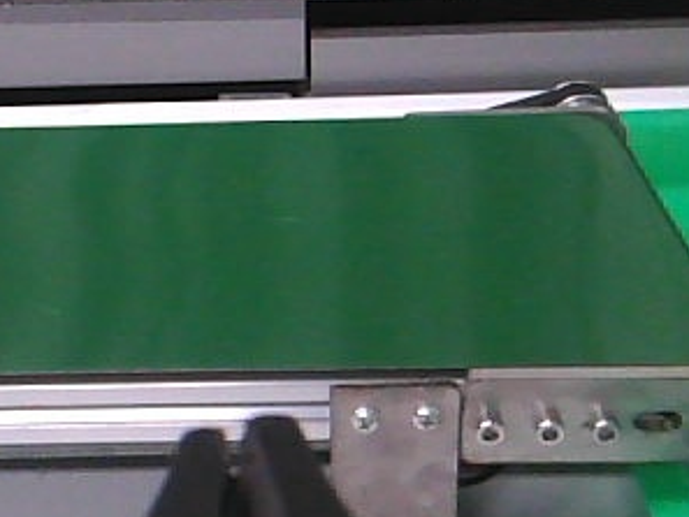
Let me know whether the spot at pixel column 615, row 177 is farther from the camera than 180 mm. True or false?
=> true
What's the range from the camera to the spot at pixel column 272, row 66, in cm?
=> 60.0 cm
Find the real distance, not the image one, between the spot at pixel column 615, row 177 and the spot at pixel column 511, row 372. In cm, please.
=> 11.3 cm
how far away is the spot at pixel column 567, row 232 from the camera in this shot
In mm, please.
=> 354 mm
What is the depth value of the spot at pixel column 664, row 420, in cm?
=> 30.6 cm
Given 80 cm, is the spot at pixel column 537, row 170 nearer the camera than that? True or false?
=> true
